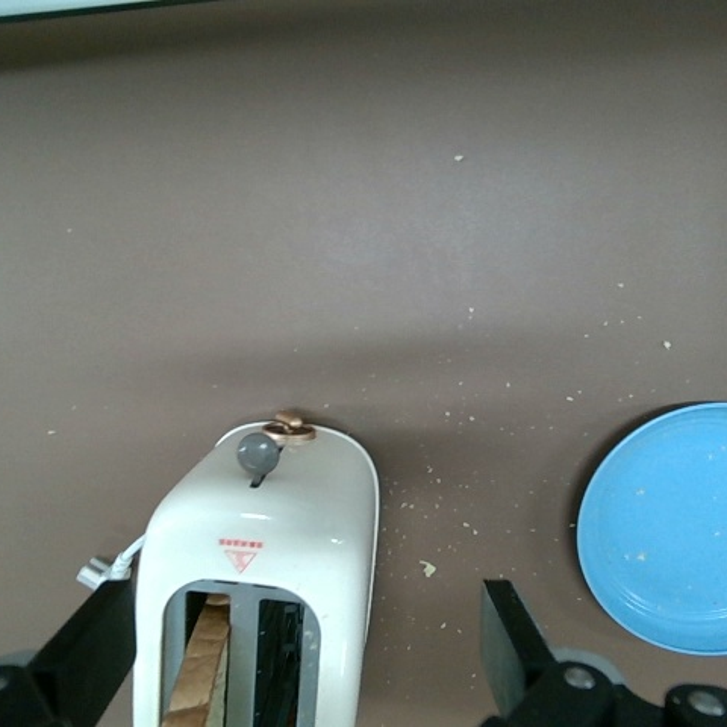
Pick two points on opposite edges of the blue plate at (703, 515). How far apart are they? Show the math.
True size ~ 19.5 cm
Opposite edges: (702, 405), (702, 653)
Apparent size = 653 - 405 = 248 px
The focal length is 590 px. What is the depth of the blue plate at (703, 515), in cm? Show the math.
Depth = focal length * true size / apparent size = 590 * 19.5 / 248 = 46.4 cm
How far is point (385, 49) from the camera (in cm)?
42.4
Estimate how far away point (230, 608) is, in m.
0.325
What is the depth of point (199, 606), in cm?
34.6
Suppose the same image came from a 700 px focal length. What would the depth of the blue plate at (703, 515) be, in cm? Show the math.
Depth = focal length * true size / apparent size = 700 * 19.5 / 248 = 55.0 cm
